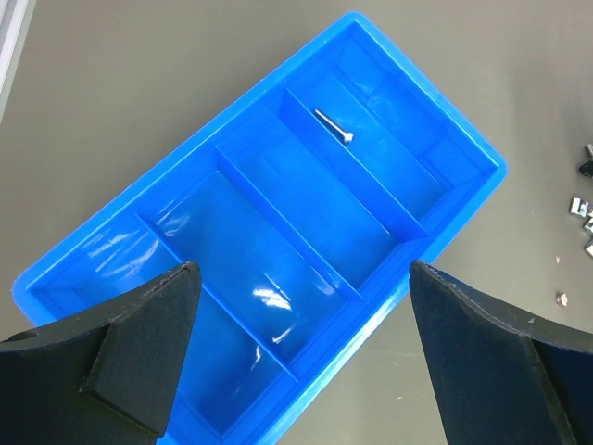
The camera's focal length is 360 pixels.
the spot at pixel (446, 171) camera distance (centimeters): 36.8
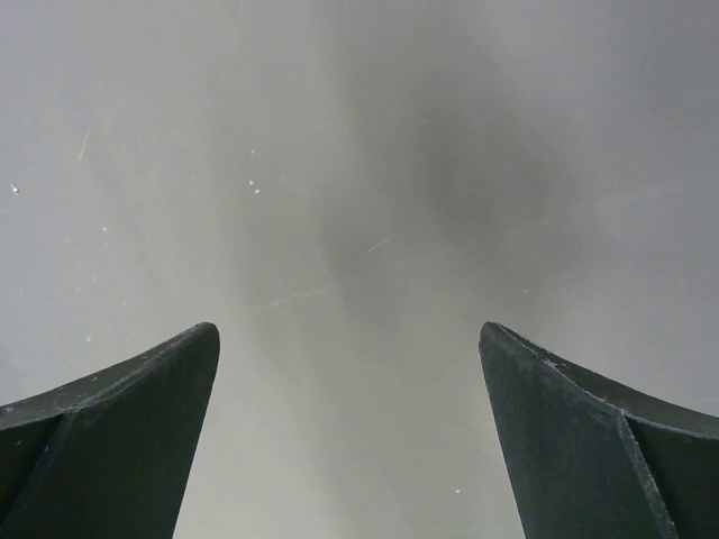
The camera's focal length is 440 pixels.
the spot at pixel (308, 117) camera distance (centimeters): 19.7
